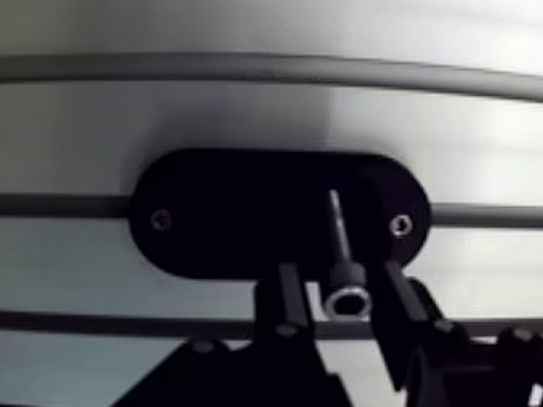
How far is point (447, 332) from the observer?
0.446 feet

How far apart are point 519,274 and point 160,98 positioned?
154mm

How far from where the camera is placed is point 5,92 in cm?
19.4

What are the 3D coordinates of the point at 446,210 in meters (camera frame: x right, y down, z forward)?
(0.066, 0.002, 0.227)

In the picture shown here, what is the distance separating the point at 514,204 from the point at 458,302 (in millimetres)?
45

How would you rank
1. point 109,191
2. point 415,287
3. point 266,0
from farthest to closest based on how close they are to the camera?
point 109,191 → point 266,0 → point 415,287

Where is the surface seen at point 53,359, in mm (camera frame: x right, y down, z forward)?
(-89, 64, 235)

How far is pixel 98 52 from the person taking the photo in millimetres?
192

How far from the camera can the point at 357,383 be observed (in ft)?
0.815

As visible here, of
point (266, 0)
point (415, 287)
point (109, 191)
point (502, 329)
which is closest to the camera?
point (415, 287)

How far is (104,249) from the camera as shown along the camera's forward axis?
0.218 m

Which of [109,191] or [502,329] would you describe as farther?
[502,329]

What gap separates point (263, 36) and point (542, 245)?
136mm

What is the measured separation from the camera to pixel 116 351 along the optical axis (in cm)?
23.5

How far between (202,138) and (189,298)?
0.204 ft

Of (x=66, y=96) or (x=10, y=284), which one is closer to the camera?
(x=66, y=96)

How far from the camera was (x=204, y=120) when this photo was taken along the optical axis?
0.203 m

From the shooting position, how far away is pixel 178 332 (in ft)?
0.774

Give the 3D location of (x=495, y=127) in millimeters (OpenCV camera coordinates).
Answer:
(81, -28, 210)

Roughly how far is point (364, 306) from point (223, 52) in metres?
0.091

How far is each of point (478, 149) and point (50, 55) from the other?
0.500 ft

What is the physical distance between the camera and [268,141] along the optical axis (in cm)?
20.7

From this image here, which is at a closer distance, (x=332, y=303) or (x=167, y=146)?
(x=332, y=303)
